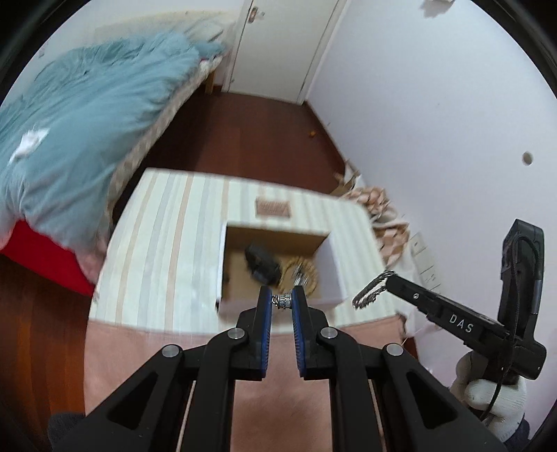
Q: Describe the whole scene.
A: A wide-angle view looks across a room, with an open box holding a dark object and a coiled item on a pale surface in the middle. A bed with a rumpled cover is on the left, a door is at the back, and a crumpled patterned cloth lies at the right. Black gripper parts reach in from the bottom, and another black device stands at the right edge.
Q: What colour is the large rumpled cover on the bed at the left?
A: Light blue
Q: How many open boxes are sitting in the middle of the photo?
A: One
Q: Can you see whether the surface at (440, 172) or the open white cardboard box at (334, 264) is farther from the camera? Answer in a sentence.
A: Of the surface at (440, 172) and the open white cardboard box at (334, 264), the camera is farther from the surface at (440, 172).
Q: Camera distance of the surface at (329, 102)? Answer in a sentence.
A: The surface at (329, 102) appears at a camera distance of 64.1 inches.
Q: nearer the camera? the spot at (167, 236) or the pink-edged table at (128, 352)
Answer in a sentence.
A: Of the pink-edged table at (128, 352) and the spot at (167, 236), the one nearer the lens is the pink-edged table.
